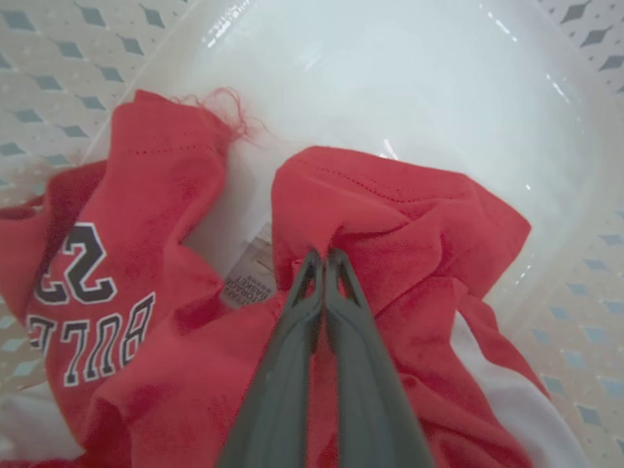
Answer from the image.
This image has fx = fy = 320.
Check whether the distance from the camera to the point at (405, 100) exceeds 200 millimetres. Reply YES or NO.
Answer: NO.
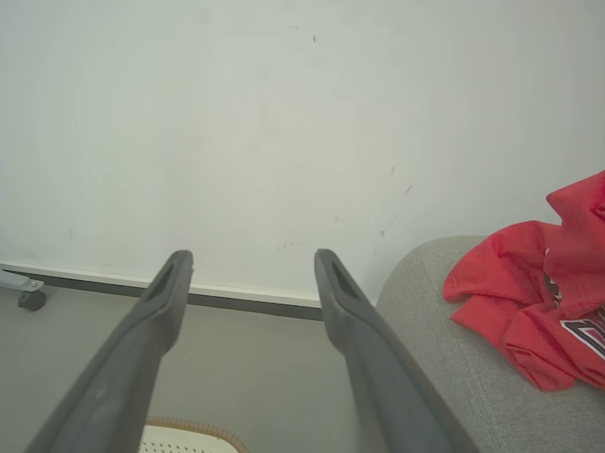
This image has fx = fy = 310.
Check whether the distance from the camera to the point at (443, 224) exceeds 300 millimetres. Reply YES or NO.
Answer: YES.
